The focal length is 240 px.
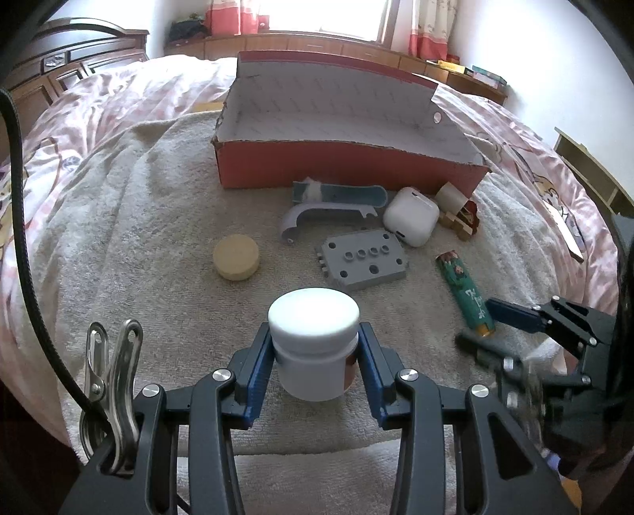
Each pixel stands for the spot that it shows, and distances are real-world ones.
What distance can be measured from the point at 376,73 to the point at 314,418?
14.48 inches

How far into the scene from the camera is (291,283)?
0.518ft

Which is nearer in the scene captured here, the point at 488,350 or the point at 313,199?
the point at 488,350

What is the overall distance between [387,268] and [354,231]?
41 millimetres

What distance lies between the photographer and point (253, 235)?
17.3cm

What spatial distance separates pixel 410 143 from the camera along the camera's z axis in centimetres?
28.2

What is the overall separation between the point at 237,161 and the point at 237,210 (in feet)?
0.13

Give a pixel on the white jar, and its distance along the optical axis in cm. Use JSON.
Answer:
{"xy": [312, 340], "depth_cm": 9.0}

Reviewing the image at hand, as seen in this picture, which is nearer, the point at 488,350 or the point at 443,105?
the point at 488,350

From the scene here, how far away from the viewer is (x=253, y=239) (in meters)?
0.17

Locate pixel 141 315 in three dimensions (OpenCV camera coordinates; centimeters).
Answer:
(-11.5, 3.2, 12.7)

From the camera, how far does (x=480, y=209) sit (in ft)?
0.79

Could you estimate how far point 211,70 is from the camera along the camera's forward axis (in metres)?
0.40

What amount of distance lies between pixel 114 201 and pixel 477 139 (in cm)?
55.8

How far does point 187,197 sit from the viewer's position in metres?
0.18

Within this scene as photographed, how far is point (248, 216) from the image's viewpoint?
18.1 cm

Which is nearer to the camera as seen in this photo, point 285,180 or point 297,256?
point 297,256

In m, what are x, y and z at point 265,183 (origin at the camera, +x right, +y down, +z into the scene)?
(-0.043, -0.069, 0.192)

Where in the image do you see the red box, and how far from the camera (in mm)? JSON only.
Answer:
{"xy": [349, 170], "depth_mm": 191}
